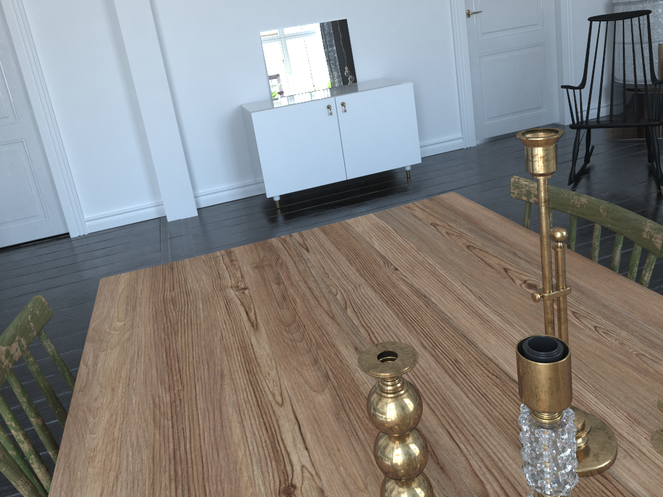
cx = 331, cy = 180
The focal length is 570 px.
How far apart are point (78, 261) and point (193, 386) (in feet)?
10.2

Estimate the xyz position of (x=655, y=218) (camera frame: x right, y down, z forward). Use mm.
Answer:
(1717, 201, 3020)

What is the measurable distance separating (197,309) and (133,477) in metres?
0.47

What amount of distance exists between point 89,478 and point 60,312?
2.49 m

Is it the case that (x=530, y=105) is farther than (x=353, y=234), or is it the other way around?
(x=530, y=105)

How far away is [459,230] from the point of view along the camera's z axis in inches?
56.2

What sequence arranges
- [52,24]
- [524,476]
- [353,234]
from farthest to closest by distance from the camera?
[52,24]
[353,234]
[524,476]

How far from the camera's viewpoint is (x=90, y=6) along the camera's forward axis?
3.94 m

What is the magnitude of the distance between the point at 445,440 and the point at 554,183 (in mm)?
3315

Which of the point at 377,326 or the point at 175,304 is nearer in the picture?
the point at 377,326

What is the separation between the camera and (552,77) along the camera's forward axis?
519 cm

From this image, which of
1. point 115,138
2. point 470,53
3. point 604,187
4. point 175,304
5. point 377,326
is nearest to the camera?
point 377,326

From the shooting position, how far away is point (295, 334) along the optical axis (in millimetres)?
1075

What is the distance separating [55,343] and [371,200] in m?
2.15

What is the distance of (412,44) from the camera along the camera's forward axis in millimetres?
4679

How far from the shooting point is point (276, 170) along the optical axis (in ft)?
13.1

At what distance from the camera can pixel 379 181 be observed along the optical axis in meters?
4.43

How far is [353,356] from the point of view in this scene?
0.98 m

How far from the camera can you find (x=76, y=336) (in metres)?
2.72

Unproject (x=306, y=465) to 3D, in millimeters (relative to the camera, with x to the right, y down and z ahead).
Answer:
(-33, 376, 752)

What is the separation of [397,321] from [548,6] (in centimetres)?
469

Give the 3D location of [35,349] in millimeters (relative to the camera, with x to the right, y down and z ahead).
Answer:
(-1381, 788, 2664)
